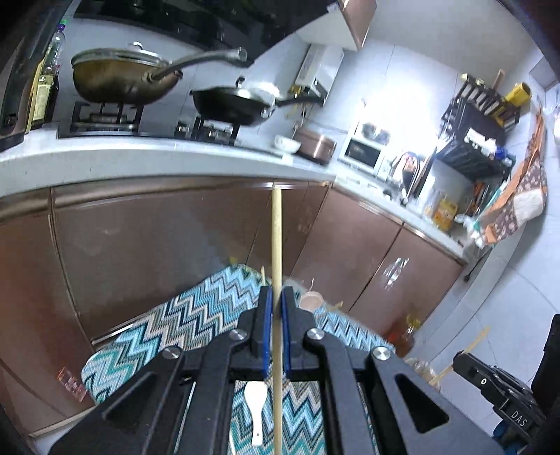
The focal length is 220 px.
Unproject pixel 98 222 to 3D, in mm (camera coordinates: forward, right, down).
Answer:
(235, -263, -19)

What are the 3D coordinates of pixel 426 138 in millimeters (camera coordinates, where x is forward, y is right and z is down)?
(1215, 1132, -739)

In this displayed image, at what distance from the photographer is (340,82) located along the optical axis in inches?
55.35

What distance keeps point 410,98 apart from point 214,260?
5.827 feet

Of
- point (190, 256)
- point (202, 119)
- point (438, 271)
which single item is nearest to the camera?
point (190, 256)

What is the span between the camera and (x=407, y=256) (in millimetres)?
992

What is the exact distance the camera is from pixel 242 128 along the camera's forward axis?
44.87 inches

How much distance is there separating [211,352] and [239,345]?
12 mm

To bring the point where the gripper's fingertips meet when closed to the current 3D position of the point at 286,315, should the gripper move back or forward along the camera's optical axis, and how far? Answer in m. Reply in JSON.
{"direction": "back", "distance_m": 0.033}

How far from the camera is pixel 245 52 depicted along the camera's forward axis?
71.9 cm

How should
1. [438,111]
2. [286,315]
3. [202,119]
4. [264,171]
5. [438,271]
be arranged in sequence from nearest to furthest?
[286,315], [264,171], [202,119], [438,271], [438,111]

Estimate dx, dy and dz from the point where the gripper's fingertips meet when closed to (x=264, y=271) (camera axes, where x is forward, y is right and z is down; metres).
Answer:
(0.814, -0.054, 0.124)

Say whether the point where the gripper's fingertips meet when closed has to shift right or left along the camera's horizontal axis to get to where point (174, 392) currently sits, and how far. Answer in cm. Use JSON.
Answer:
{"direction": "left", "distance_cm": 3.4}

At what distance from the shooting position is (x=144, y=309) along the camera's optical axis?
1.320 ft

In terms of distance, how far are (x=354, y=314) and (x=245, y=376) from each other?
4.313ft

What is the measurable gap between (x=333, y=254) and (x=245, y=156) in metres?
0.892

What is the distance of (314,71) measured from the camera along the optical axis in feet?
3.697

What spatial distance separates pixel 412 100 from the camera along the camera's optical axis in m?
1.179

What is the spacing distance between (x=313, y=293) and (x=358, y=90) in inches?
67.31

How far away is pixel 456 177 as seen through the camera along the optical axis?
113.8 centimetres

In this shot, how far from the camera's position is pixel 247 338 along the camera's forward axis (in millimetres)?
79

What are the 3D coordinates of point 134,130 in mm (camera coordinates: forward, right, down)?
(357, -314, -232)

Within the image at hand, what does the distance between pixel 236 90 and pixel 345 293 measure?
1.175 metres

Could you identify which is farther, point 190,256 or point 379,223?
point 379,223

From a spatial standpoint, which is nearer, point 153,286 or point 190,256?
point 153,286

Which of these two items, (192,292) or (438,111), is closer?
(192,292)

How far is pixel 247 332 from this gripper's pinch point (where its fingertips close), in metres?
0.048
